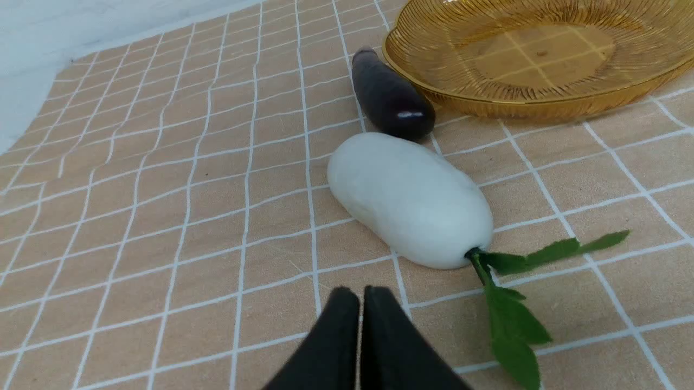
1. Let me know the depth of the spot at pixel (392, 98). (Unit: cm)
The range from the camera to the spot at pixel (392, 98) is 34.6 cm.
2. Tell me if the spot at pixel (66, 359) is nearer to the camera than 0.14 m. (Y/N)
N
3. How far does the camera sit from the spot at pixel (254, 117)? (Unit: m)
The spot at pixel (254, 117) sits 0.452 m from the camera.
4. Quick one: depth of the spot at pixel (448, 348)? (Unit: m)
The estimated depth of the spot at pixel (448, 348) from the camera is 0.238 m.
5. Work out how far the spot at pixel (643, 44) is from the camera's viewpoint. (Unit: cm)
Seen from the camera, the spot at pixel (643, 44) lies at a depth of 37.9 cm.
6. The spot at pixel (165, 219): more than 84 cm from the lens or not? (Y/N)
N
